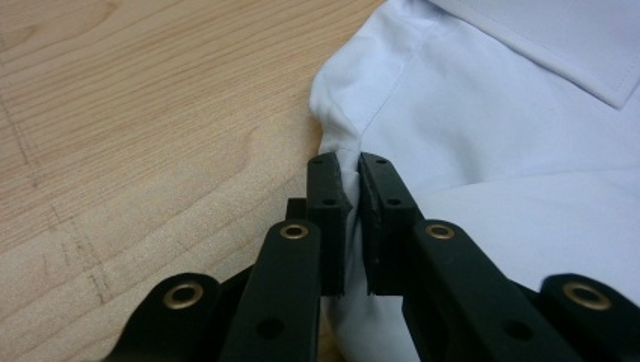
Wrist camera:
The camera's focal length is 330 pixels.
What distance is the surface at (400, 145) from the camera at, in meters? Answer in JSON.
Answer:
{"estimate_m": 0.111}
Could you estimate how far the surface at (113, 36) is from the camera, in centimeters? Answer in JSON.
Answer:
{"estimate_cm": 14.1}
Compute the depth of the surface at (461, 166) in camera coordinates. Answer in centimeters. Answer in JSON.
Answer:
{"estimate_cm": 10.6}
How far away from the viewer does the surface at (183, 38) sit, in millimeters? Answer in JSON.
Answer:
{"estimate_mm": 144}
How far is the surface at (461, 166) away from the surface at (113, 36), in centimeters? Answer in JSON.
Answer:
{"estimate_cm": 15.2}
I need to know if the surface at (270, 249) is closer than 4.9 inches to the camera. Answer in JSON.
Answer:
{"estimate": true}
